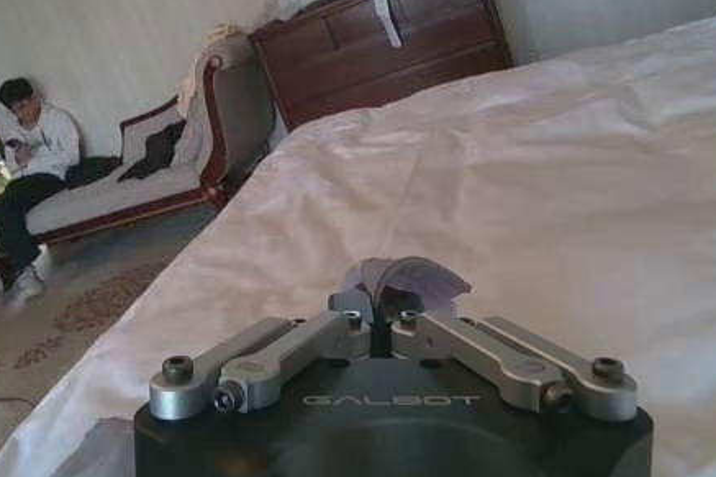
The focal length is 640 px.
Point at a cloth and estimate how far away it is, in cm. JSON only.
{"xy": [53, 141], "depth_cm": 403.8}
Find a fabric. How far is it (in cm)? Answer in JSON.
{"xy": [652, 200], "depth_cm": 67.9}
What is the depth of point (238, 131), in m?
3.263
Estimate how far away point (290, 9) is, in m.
3.157
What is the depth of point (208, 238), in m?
1.102
